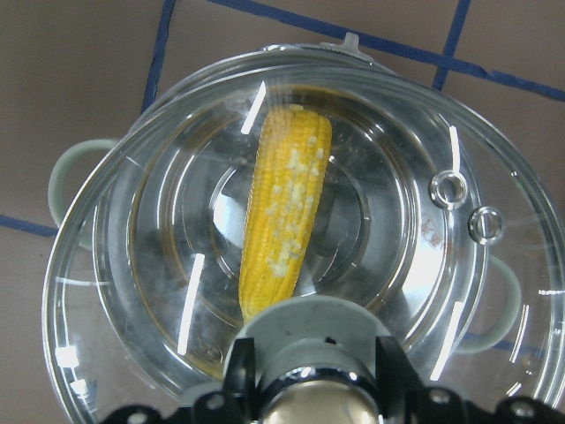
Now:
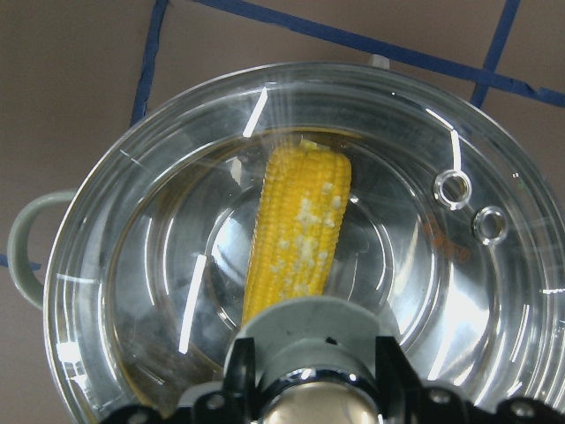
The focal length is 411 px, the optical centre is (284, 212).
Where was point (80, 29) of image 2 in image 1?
[101, 21]
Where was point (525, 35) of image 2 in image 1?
[477, 26]
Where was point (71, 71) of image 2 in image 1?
[92, 57]
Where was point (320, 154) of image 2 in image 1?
[306, 113]
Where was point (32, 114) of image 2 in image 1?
[56, 94]
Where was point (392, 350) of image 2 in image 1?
on the gripper
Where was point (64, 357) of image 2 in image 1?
moved
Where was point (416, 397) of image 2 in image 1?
on the gripper
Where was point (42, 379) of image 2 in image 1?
hidden
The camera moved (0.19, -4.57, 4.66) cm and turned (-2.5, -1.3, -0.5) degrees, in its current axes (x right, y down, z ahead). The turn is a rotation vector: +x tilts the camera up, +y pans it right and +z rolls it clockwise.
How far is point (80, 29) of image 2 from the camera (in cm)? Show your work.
Match in image 1: (101, 21)
Lens distortion: small
Without the rotation = (101, 21) rotated by (2.5, 1.3, 0.5) degrees = (110, -1)
Shift in x = 110 - 80 = 30 px
Pixels from centre = 110 - 284 = -174 px
Depth = (focal length * move right - pixels from centre * move ahead) / shift = (411 * 0.19 - (-174) * 4.66) / 30 = (78.09 - (-810.84)) / 30 = 888.93 / 30 = 29.6 cm
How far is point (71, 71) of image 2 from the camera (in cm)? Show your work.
Match in image 1: (92, 57)
Lens distortion: small
Without the rotation = (92, 57) rotated by (2.5, 1.3, 0.5) degrees = (101, 36)
Shift in y = 36 - 71 = -35 px
Pixels from centre = 36 - 212 = -176 px
Depth = (focal length * move down - pixels from centre * move ahead) / shift = (411 * (-4.57) - (-176) * 4.66) / (-35) = (-1878.27 - (-820.16)) / (-35) = -1058.11 / (-35) = 30.2 cm
